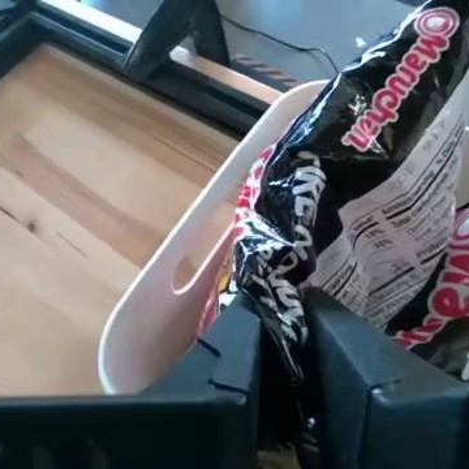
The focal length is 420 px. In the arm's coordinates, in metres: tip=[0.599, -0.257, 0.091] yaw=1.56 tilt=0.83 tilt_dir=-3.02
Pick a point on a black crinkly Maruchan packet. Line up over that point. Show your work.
Black crinkly Maruchan packet: pixel (368, 222)
Where the gripper would land: (285, 306)
Error right in the image: about 0.022 m
Error up in the image: about 0.017 m
Image right, in the arm's axes = (cos(yaw), sin(yaw)) = (cos(1.56), sin(1.56)) = (0.011, 1.000)
Image up, in the arm's axes = (-sin(yaw), cos(yaw)) = (-1.000, 0.011)
Move = error right * image right + error up * image up = 0.022 * (0.011, 1.000) + 0.017 * (-1.000, 0.011) = (-0.017, 0.022) m
Target = tip + move = (0.599, -0.257) + (-0.017, 0.022) = (0.582, -0.235) m
Length of the move = sqrt((-0.017)^2 + 0.022^2) = 0.028 m
Lined up to begin with (within 0.02 m)? 0.028 >= 0.02, so no
